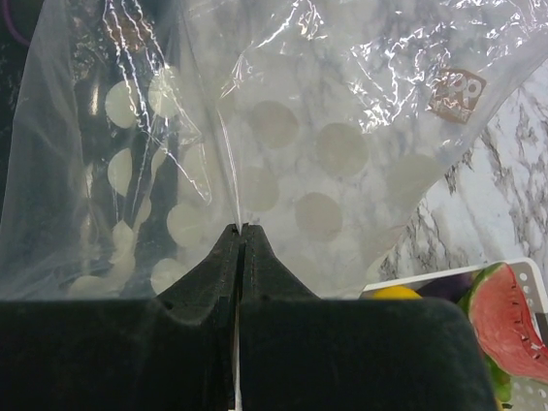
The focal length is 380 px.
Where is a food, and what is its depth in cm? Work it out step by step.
Position in the image: (496, 306)
Opposite edges: (478, 276), (538, 380)
Span in the image = sqrt((538 - 478)^2 + (380 - 276)^2) = 120 px
Physical span: about 12.9 cm
Depth = focal length * physical span / span in the image = 380 * 12.9 / 120 = 40.9 cm
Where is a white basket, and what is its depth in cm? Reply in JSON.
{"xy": [532, 397], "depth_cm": 41.4}
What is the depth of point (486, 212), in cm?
54.0
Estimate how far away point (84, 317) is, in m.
0.032
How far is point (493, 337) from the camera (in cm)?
41.1
